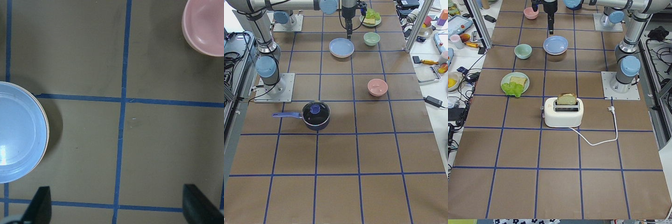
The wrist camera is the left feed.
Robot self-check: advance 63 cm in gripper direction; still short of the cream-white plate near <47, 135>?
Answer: No.
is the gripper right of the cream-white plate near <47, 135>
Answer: Yes.
